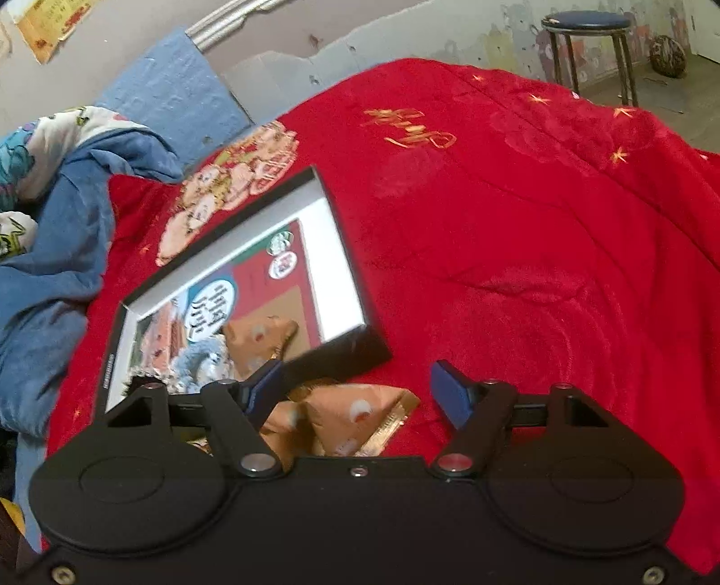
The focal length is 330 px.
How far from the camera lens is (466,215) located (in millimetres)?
237

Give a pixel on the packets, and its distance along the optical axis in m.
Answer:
[355, 413], 0.140 m

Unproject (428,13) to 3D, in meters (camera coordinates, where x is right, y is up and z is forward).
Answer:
(0.220, 0.838, 0.777)

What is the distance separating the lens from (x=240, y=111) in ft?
2.789

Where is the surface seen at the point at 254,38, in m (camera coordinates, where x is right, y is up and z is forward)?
(-0.291, 0.687, 0.723)

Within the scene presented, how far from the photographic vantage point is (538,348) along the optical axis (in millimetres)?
156

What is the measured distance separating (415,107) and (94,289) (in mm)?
680

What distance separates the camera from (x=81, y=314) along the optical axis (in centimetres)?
48.8

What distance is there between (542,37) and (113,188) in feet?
4.818

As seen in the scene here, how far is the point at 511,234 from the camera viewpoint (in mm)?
209

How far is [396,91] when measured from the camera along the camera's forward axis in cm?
46.6

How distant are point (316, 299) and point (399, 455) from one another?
133 mm

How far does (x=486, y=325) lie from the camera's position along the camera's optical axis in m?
0.180

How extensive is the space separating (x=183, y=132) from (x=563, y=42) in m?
1.406

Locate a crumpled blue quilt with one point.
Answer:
(49, 269)

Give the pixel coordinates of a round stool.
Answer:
(585, 27)

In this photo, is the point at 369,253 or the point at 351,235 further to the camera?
the point at 351,235

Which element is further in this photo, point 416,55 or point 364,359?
point 416,55

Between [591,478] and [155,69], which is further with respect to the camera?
[155,69]

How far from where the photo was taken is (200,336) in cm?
29.4
